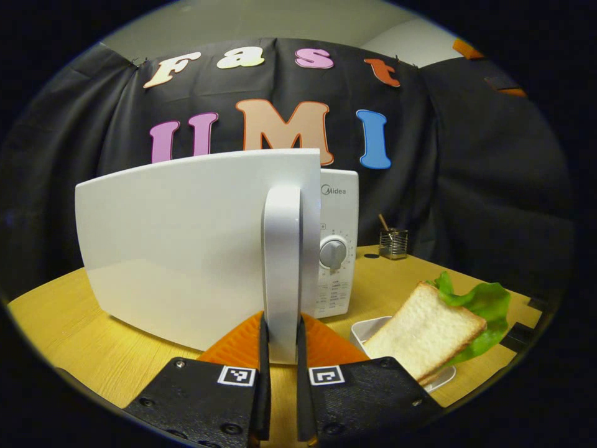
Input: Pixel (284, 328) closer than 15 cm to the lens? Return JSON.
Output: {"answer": true}
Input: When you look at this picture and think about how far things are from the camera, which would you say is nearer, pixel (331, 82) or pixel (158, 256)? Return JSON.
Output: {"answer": "pixel (158, 256)"}
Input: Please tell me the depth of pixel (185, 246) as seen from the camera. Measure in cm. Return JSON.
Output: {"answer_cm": 12.1}
